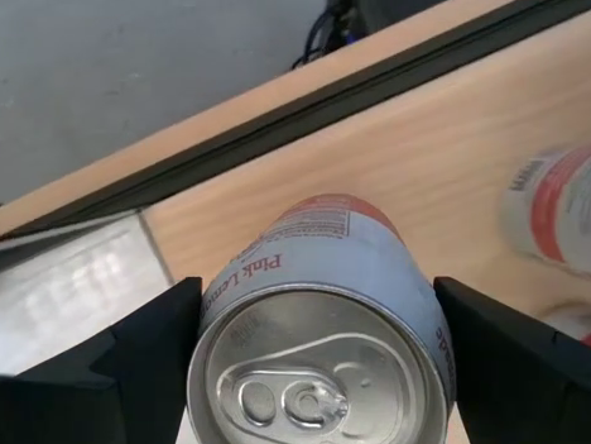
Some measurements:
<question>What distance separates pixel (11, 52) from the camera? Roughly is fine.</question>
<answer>100 cm.</answer>
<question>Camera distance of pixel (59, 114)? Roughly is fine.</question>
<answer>103 cm, roughly.</answer>
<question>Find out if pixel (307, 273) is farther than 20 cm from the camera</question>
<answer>No</answer>
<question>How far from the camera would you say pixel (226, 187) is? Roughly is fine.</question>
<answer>20 cm or so.</answer>
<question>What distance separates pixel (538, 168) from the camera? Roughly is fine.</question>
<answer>Pixel (538, 168) sits about 18 cm away.</answer>
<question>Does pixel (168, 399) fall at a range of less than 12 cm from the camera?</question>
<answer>Yes</answer>
